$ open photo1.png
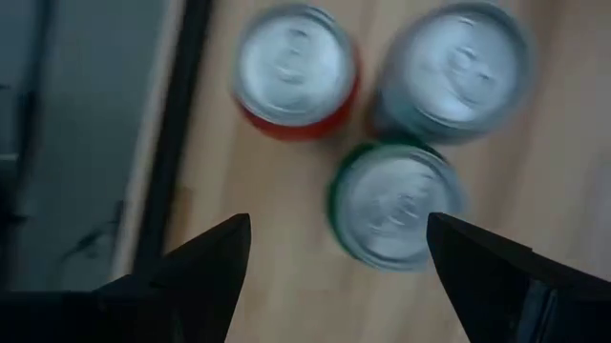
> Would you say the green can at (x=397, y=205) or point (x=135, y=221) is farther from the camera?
point (x=135, y=221)
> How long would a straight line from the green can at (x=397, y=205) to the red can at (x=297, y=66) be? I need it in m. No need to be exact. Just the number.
0.07
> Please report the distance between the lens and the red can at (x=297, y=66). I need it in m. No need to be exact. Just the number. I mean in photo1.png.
0.13
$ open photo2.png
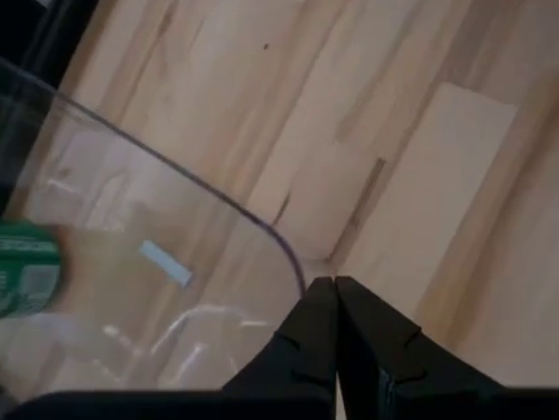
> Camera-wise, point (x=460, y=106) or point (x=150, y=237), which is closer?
point (x=460, y=106)
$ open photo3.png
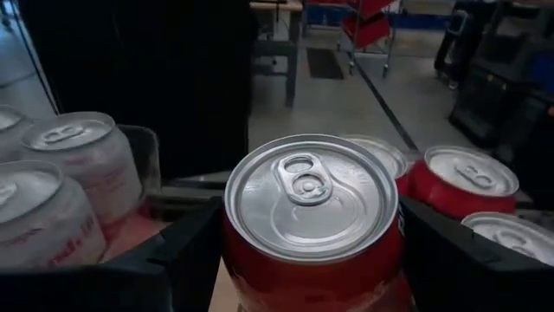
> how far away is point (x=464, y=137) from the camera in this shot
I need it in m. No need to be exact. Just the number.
2.19
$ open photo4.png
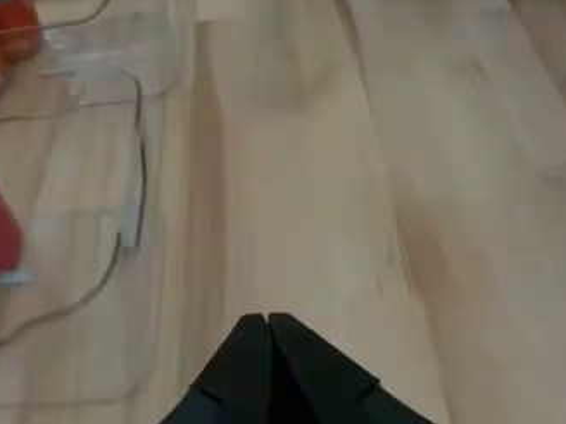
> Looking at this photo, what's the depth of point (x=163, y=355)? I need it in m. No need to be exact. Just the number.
0.31
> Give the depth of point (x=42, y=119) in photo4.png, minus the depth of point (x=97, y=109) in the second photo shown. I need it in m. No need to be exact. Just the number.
0.16
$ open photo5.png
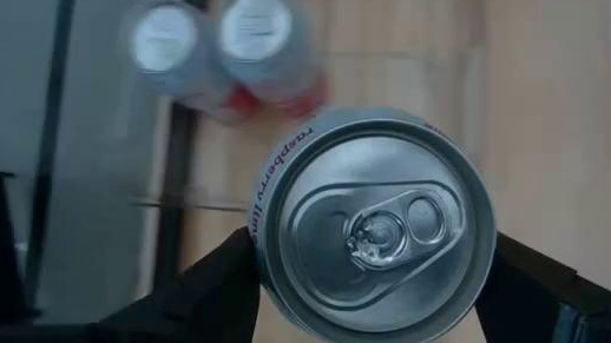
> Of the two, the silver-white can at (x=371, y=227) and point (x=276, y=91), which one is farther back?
point (x=276, y=91)
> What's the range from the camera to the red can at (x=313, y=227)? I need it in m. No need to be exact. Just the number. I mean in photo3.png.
0.08
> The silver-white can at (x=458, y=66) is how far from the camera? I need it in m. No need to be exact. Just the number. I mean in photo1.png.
0.13
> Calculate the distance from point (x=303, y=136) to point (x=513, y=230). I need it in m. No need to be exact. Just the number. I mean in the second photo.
0.12
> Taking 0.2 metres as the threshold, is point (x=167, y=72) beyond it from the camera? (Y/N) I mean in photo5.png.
Y
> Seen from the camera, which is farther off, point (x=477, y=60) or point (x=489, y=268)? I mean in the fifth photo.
point (x=477, y=60)
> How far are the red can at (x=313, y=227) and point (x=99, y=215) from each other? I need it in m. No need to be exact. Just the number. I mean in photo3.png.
0.17
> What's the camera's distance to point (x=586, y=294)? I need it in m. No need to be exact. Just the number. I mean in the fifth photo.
0.06
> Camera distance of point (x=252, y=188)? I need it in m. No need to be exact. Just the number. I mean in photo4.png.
0.40
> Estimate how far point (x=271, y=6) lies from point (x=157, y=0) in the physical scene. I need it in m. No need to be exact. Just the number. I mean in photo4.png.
0.12
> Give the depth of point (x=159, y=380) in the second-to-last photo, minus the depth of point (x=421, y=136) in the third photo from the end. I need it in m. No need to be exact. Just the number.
-1.87
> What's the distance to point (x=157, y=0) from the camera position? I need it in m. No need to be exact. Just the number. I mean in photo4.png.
0.59
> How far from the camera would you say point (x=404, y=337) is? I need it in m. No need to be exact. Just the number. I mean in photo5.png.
0.09
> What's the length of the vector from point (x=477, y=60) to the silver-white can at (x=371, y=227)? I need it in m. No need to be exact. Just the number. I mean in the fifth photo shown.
0.30
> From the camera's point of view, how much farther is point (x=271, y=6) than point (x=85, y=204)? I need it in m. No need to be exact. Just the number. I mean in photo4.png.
0.16
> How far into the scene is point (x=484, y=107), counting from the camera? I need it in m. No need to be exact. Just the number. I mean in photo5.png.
0.33
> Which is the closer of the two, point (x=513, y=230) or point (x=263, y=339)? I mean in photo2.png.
point (x=513, y=230)
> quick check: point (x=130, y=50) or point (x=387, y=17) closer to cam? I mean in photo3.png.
point (x=130, y=50)
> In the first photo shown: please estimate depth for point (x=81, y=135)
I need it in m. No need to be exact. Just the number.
1.19
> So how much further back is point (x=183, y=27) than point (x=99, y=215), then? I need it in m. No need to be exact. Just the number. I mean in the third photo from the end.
0.91
